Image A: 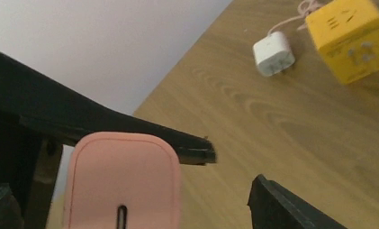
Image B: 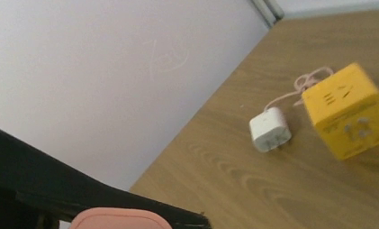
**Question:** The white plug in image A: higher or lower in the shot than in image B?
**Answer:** higher

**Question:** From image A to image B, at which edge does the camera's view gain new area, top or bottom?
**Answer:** top

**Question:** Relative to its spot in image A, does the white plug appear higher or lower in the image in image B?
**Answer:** lower

